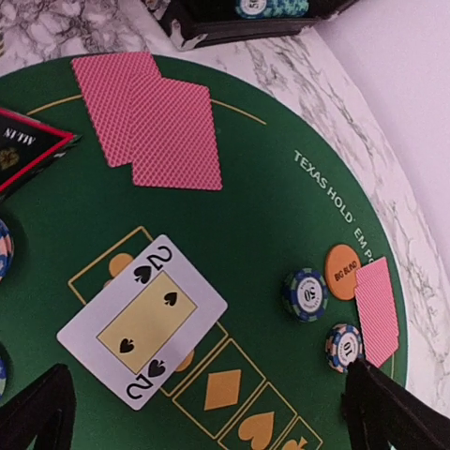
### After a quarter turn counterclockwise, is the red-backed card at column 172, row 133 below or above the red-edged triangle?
Above.

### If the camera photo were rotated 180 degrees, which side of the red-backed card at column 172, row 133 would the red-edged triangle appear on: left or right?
Right.

